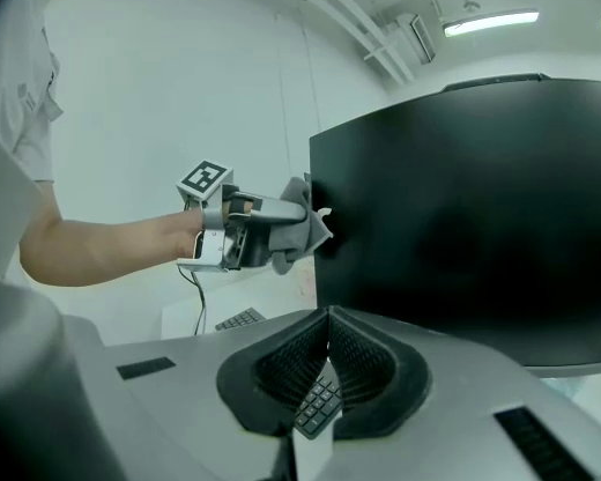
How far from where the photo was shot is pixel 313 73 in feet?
3.57

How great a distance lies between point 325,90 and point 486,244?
1.67 m

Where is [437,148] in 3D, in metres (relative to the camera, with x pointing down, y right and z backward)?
(-0.094, 0.139, -0.131)

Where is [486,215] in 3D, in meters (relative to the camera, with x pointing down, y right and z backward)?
(-0.019, 0.171, -0.108)

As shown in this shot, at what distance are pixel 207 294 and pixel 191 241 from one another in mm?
659

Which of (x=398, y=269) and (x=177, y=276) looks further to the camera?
(x=177, y=276)

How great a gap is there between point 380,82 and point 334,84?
1.42m

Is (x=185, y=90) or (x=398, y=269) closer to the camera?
(x=398, y=269)

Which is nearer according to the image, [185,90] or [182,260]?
[182,260]

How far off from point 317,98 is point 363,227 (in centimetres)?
144.3

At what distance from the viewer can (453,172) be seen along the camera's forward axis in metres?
0.12

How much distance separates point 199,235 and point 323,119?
1.38 meters

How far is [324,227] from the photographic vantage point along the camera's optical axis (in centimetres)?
25.0

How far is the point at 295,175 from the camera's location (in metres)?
1.07

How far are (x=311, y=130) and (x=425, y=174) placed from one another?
122.3 cm

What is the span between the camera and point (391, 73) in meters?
1.55

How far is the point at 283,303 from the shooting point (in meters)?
0.61

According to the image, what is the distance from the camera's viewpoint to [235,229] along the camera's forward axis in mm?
250

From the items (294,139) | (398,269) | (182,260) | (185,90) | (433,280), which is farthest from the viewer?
(294,139)

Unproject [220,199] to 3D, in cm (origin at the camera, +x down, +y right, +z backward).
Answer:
(-5.1, -10.5, -21.6)

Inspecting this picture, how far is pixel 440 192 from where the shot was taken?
0.14 metres

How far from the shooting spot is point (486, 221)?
0.11 metres

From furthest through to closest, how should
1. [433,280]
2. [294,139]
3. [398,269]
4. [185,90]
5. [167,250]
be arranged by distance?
[294,139], [185,90], [167,250], [398,269], [433,280]
